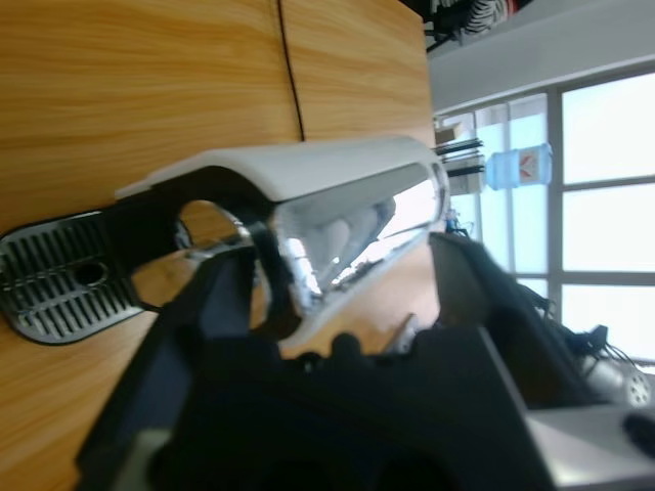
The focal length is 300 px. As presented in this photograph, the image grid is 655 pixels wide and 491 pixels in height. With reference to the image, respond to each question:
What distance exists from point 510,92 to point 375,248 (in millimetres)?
2057

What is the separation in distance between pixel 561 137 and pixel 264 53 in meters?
2.24

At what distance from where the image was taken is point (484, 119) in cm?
206.9

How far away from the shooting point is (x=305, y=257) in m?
0.13

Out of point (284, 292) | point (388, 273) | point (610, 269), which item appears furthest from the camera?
point (610, 269)

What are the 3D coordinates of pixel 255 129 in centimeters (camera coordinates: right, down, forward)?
(-9.7, -16.6, 37.2)

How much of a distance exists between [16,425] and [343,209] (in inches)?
10.73

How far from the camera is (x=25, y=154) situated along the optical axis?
20.6 cm

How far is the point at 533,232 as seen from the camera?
7.248ft

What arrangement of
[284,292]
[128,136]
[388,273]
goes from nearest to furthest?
[284,292] < [128,136] < [388,273]

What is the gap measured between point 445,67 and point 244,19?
73.79 inches

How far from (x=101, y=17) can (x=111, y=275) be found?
0.694 ft

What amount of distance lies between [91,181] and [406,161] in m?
0.24

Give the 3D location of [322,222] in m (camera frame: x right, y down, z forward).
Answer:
(-0.005, -0.019, 0.135)

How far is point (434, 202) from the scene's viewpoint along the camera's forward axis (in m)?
0.23

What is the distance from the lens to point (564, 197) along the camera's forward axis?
2039 millimetres

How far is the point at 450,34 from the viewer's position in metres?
1.15

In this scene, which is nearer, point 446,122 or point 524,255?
point 446,122

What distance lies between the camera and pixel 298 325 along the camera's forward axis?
0.14 meters

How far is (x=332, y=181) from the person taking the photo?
0.14 meters

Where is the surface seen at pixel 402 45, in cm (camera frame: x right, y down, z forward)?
(16.3, -52.3, 71.9)

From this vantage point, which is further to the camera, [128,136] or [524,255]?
[524,255]

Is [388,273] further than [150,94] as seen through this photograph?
Yes
